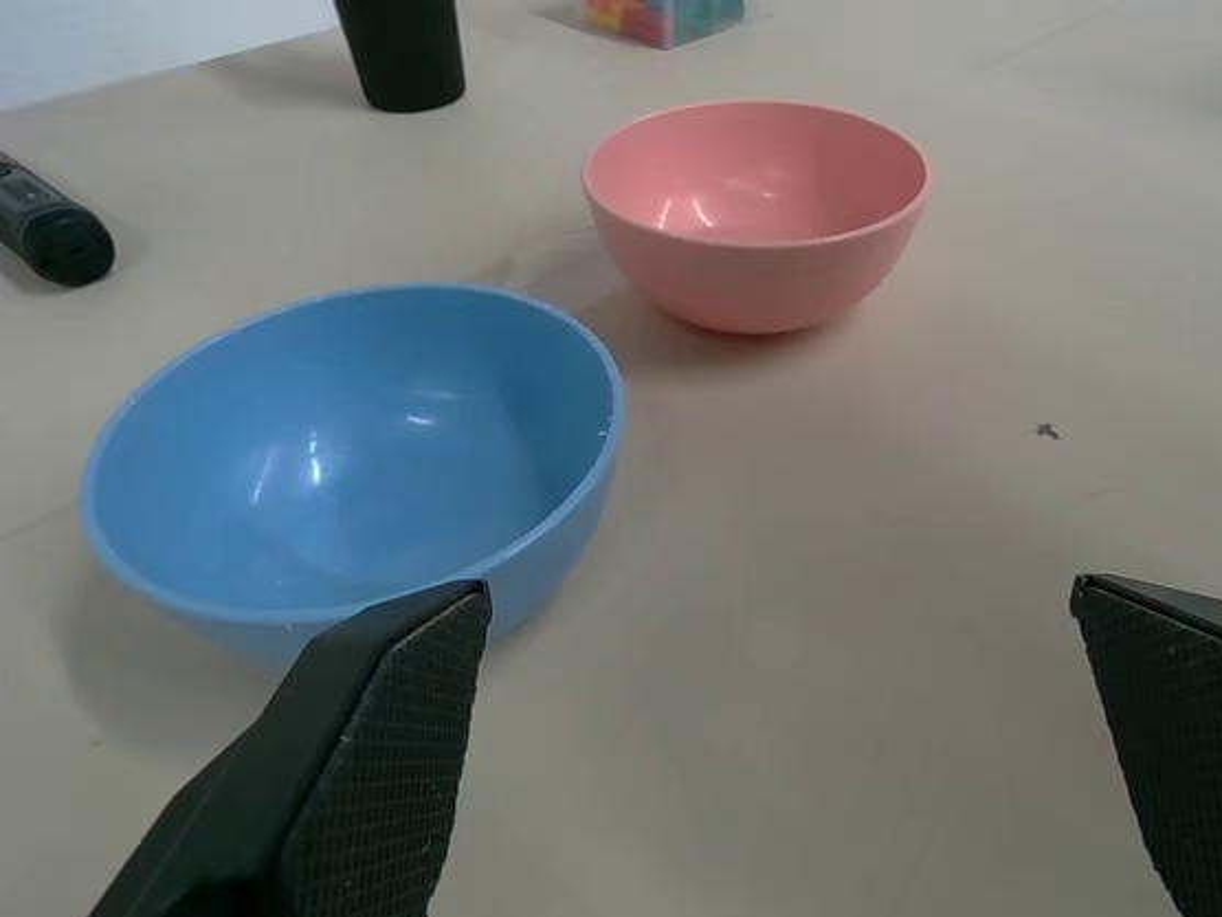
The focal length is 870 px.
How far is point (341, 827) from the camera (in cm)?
6.3
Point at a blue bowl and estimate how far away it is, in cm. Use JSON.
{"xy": [350, 465], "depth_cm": 27.9}
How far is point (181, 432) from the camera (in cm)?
24.8
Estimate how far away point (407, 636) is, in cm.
7.9
